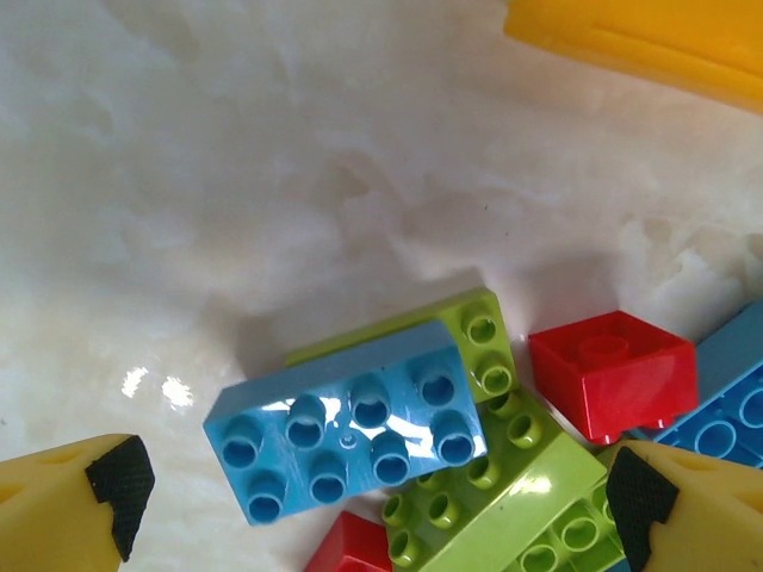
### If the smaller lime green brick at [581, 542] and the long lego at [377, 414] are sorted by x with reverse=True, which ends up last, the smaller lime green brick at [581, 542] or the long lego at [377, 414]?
The long lego.

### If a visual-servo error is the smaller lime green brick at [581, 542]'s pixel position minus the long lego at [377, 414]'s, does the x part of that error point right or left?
Right.

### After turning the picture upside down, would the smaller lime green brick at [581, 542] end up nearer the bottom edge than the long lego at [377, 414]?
No.

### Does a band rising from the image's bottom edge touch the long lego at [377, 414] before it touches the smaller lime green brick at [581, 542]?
No.

